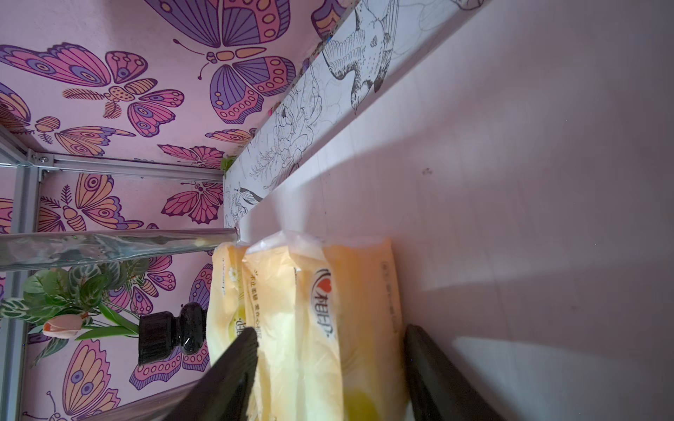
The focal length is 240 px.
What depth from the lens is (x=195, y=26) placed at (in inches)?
11.19

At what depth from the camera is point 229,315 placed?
6.90 inches

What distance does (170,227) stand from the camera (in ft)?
2.19

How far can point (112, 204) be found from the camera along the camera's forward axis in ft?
1.98

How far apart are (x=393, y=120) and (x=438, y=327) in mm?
87

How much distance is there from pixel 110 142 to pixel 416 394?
2.326ft

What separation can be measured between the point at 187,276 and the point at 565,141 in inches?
31.31

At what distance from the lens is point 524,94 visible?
2.88 inches

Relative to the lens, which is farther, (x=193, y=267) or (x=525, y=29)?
(x=193, y=267)

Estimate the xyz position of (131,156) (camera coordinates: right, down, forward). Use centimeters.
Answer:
(-50.5, -11.9, 59.9)

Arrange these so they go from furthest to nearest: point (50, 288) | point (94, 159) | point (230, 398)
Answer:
point (94, 159) > point (50, 288) > point (230, 398)

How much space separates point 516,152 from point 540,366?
0.06 m

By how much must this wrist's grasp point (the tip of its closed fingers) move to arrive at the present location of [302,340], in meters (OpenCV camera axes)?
(-0.013, 0.003, 0.006)

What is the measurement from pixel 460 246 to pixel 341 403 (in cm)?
6.8

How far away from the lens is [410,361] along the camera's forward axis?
0.09 meters

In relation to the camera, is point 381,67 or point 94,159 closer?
point 381,67

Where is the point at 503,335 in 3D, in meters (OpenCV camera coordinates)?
(0.056, 0.039, 0.076)

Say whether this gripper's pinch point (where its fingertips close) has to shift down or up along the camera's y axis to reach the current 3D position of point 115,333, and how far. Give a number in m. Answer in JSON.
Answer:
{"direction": "down", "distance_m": 0.169}

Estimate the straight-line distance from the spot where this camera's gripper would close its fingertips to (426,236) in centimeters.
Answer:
5.5

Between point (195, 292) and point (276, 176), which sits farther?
point (195, 292)

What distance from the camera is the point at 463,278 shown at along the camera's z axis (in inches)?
3.40

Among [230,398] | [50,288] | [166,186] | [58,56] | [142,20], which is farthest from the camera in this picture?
[166,186]

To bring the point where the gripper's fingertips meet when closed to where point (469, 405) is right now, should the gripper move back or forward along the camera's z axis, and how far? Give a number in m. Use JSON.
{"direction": "back", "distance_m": 0.036}

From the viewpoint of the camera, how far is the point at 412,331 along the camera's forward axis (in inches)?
3.55

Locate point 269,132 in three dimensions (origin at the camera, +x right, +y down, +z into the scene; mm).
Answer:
(-105, -118, 405)

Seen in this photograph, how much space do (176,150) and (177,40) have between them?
35.2 centimetres

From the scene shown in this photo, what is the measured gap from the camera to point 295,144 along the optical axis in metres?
0.33
